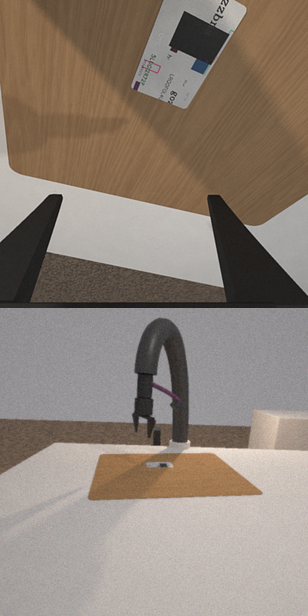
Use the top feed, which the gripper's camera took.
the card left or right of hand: right
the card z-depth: 16.4 cm
